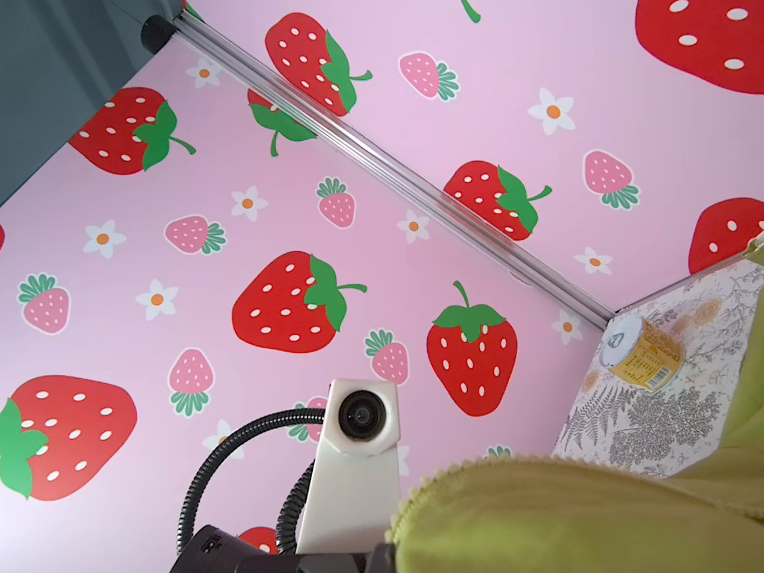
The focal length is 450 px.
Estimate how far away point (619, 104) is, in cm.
52.1
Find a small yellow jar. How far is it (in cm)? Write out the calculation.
Position in the image: (637, 350)
Endpoints: (623, 380), (657, 327)
Size in the image = sqrt((657 - 623)^2 + (380 - 327)^2) = 63 px
True size: about 7.1 cm
Depth = focal length * true size / size in the image = 450 * 7.1 / 63 = 50.7 cm
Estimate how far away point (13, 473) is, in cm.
62.7
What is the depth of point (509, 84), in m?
0.584
